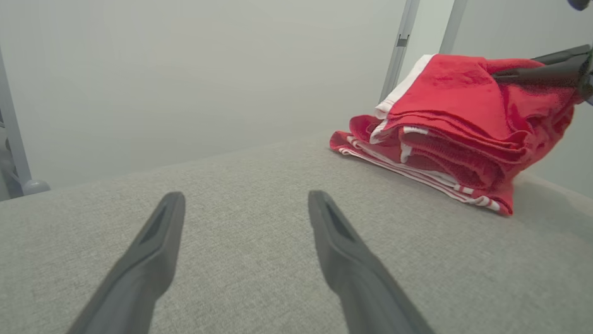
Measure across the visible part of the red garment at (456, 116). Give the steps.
Real span ~ 14.4 cm
Endpoints: (429, 184), (480, 58)
Apparent span = sqrt((480 - 429)**2 + (184 - 58)**2) = 136 px
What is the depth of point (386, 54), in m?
0.94
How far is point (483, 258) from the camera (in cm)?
22.0
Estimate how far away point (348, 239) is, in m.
0.08
